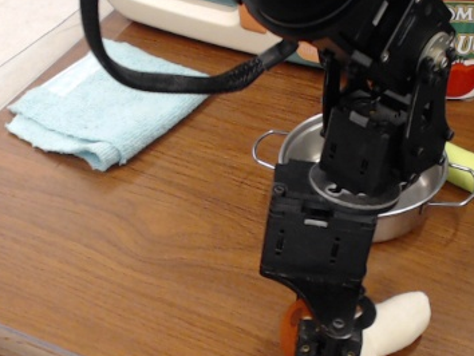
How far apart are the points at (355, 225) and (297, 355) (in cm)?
6.4
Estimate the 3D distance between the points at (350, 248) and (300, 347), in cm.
4.9
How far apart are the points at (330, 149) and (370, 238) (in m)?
0.043
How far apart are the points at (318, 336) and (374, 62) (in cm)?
13.1
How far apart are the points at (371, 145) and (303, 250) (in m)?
0.059
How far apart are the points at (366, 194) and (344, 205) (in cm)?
1.0
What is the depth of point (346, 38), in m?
0.267
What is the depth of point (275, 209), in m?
0.345
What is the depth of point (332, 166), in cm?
34.2
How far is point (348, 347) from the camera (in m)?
0.357
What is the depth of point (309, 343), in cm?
35.6
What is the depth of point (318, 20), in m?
0.240
